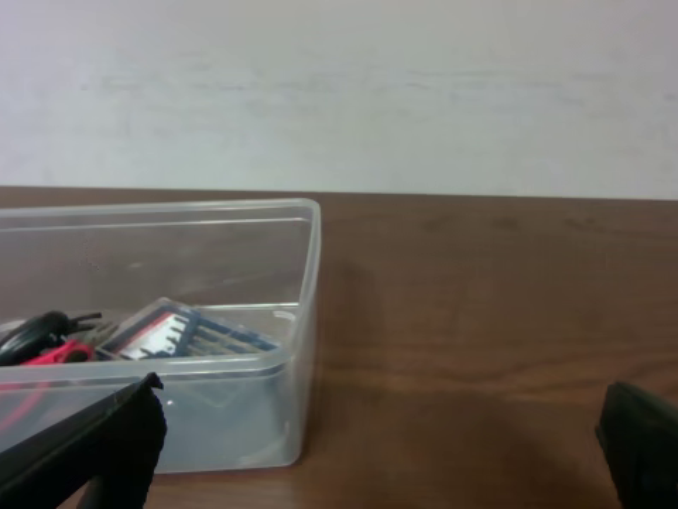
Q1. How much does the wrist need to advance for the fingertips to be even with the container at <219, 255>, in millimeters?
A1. 279 millimeters

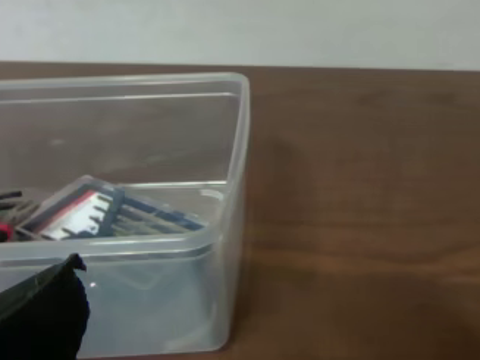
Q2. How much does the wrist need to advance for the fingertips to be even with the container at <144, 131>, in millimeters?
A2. 279 millimeters

